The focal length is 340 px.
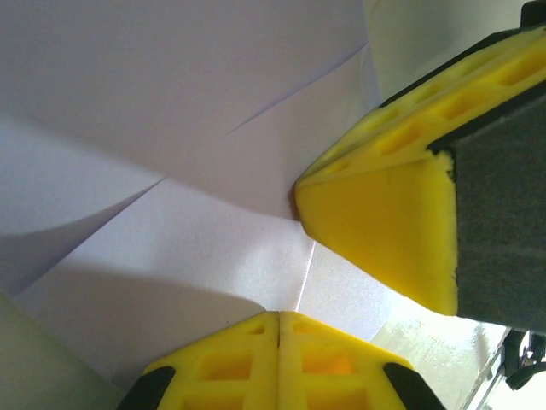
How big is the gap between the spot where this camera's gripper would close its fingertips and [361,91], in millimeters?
71

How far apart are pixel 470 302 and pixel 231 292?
5.2 centimetres

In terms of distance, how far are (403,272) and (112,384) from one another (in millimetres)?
64

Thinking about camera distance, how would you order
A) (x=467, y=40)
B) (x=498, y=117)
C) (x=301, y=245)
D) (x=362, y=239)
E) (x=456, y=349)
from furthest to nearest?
(x=456, y=349), (x=467, y=40), (x=301, y=245), (x=362, y=239), (x=498, y=117)

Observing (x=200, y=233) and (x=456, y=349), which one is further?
(x=456, y=349)

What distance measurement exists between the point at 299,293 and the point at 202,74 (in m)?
0.064

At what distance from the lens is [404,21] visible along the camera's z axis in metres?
0.099

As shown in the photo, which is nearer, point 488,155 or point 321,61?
point 488,155

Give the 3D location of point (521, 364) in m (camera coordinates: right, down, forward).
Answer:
(0.200, 0.128, 0.267)

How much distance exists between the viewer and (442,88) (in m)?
0.083

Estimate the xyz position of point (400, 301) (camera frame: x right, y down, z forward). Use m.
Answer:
(0.052, 0.040, 0.137)

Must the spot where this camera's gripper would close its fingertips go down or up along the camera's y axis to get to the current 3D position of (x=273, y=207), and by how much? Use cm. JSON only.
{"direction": "up", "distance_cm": 3.4}

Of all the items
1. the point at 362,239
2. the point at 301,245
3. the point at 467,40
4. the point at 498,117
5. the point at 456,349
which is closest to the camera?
the point at 498,117

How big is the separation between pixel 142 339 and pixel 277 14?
7.6 cm

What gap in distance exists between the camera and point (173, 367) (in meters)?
0.064

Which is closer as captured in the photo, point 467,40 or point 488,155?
point 488,155

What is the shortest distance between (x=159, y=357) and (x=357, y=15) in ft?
0.317

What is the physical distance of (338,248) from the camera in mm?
80

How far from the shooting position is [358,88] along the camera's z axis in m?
0.093

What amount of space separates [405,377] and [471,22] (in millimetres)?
126

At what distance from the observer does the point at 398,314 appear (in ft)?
0.456

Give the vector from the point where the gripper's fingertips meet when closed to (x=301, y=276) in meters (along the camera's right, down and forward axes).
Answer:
(0.007, -0.014, 0.003)

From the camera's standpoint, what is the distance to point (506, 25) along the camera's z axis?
140mm

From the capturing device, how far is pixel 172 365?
6.5cm

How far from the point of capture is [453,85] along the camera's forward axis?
0.076 meters

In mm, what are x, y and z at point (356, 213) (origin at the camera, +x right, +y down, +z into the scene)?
(17, 2, 71)

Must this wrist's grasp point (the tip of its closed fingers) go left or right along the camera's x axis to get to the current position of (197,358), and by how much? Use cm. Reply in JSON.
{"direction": "left", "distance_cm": 1.7}
